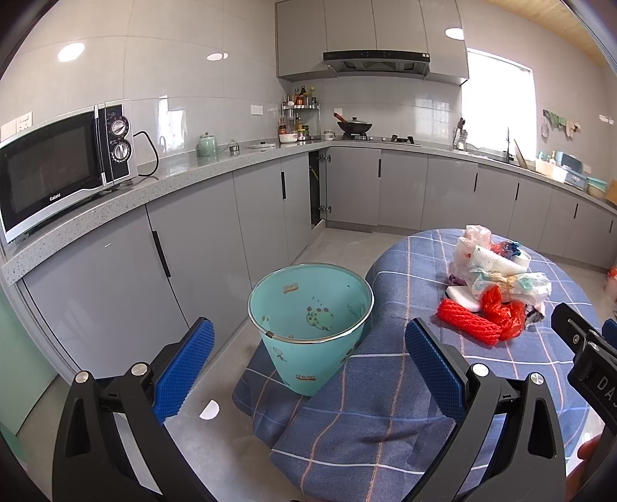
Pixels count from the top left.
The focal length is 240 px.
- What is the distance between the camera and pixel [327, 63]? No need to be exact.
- 1.6 metres
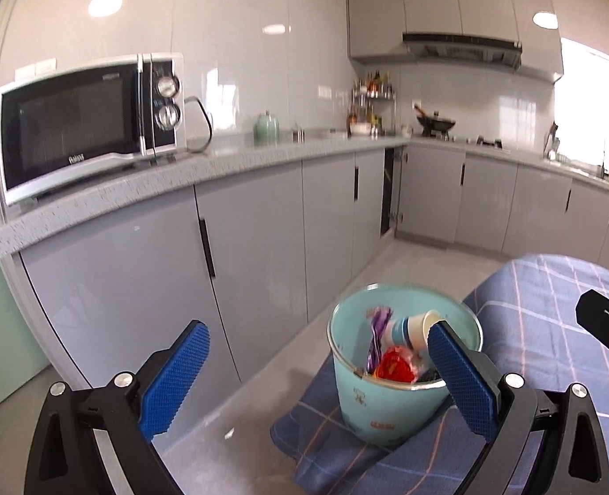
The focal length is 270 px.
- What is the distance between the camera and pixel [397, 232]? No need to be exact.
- 2.0 metres
